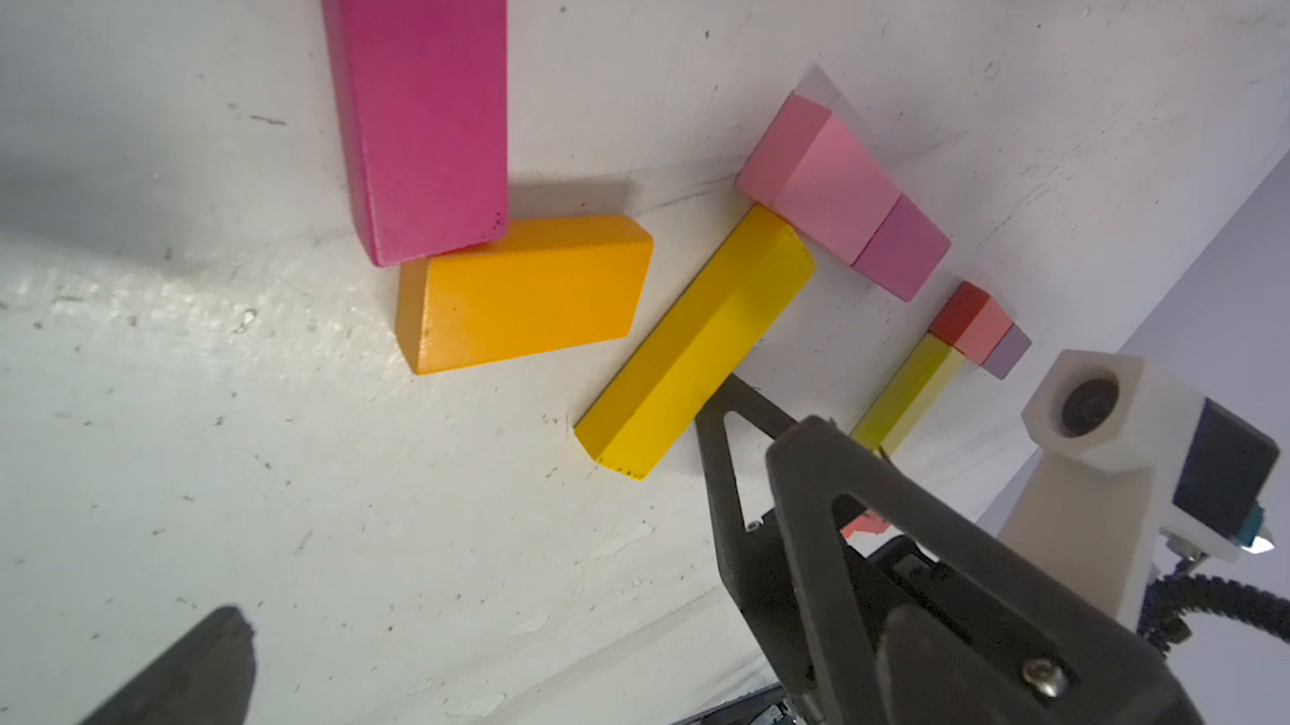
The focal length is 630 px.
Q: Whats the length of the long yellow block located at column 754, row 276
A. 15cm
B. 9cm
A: B
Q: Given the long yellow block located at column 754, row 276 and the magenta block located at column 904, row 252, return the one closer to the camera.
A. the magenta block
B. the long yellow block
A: B
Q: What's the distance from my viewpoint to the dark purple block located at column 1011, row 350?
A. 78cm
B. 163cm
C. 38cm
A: C
